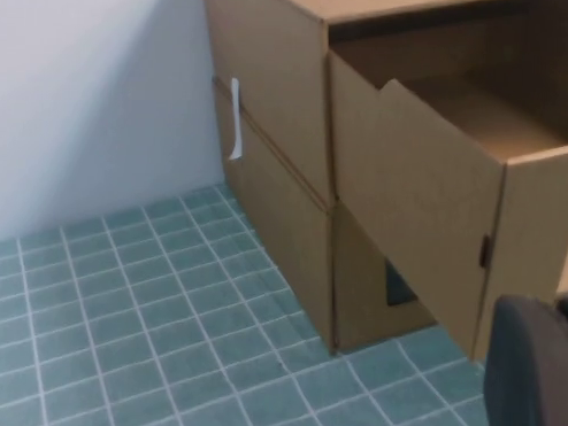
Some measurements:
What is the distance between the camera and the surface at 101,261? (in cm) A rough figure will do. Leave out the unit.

71

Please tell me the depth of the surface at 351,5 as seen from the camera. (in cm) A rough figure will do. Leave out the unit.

44

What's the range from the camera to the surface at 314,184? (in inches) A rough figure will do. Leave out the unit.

20

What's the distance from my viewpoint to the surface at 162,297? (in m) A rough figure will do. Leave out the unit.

0.65

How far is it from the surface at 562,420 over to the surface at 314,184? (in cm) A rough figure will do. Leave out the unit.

44

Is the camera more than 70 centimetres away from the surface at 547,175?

no

